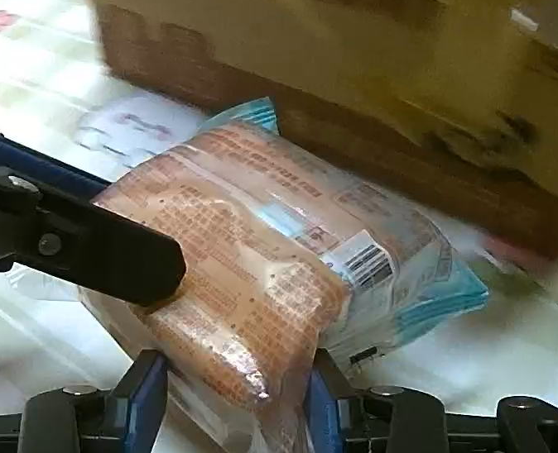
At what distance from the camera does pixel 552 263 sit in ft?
0.874

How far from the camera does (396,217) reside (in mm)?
171

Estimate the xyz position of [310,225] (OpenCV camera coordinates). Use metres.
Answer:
(0.008, 0.000, 0.163)

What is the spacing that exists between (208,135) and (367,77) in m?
0.103

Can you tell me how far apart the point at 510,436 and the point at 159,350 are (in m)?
0.088

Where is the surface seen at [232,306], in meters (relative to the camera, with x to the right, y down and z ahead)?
(-0.011, 0.019, 0.145)

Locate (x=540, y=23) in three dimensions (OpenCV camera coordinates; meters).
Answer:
(0.095, -0.073, 0.201)

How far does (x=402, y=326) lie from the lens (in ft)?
0.565

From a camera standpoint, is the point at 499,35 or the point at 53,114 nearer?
the point at 499,35

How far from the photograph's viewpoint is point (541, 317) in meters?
0.247

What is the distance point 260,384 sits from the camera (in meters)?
0.134

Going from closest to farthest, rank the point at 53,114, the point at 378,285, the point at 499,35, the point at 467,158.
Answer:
the point at 378,285
the point at 499,35
the point at 467,158
the point at 53,114

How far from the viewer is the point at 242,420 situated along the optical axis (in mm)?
136

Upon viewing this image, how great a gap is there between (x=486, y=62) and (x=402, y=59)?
0.186 ft

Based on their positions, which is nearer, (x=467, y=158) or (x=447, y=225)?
(x=467, y=158)

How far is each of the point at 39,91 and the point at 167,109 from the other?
92 mm

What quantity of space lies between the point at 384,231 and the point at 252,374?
0.057 m

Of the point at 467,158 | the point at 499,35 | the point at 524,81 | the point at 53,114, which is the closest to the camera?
the point at 499,35

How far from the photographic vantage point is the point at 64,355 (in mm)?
239

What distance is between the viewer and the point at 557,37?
7.88 inches

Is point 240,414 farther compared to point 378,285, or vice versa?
point 378,285

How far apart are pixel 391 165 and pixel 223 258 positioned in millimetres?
156

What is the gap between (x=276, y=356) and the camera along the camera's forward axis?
13.8 cm
